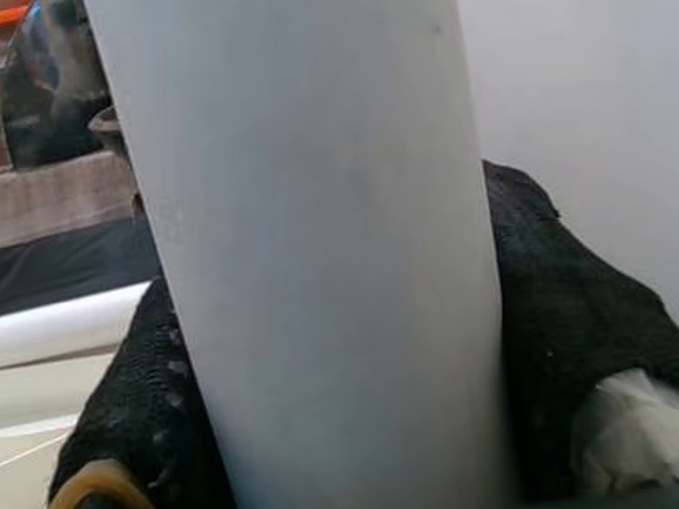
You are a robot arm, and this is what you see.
Relative to the camera, the leg at (290,158) sits at a depth of 54 mm.
Along the camera's viewing axis, pixel (510,283) is 67 mm out.
The estimated depth of pixel (421,479) from the camera is 64 mm.
The depth of pixel (468,335) is 63 mm.
The 3D distance between the leg at (290,158) and pixel (493,331) comes to 26 mm.
The camera sees pixel (142,305) at a depth of 73 mm.
Measured from the camera, pixel (223,398) is 63 mm away.
